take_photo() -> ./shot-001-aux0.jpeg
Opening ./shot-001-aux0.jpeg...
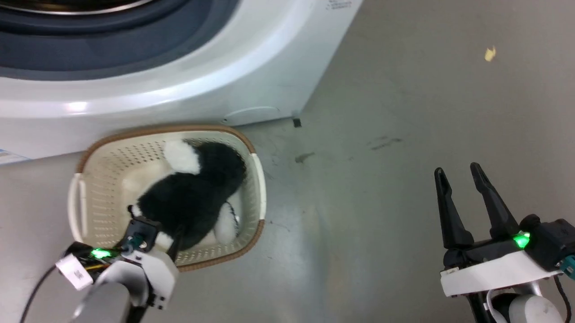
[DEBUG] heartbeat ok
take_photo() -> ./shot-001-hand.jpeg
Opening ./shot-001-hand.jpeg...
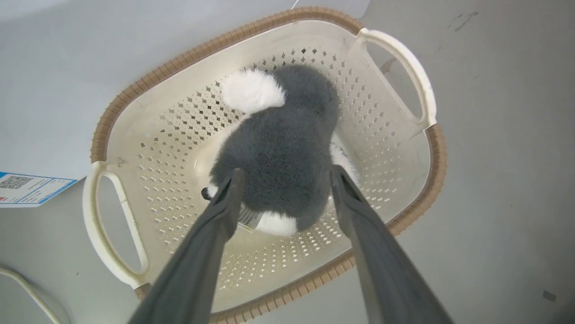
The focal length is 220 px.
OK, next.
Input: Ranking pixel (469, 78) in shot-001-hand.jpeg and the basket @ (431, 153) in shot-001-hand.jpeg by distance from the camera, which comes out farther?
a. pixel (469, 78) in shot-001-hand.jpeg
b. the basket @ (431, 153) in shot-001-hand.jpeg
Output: a. pixel (469, 78) in shot-001-hand.jpeg
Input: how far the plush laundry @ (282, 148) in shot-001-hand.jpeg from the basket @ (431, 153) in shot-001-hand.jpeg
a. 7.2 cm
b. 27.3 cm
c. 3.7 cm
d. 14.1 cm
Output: d. 14.1 cm
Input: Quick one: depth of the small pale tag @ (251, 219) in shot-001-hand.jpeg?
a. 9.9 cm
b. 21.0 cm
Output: b. 21.0 cm
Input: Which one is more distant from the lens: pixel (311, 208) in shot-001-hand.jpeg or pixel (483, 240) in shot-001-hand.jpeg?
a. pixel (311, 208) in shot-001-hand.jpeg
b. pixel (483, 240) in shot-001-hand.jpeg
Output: b. pixel (483, 240) in shot-001-hand.jpeg
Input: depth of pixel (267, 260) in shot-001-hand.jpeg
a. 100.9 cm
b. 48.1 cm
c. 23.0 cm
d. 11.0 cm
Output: c. 23.0 cm
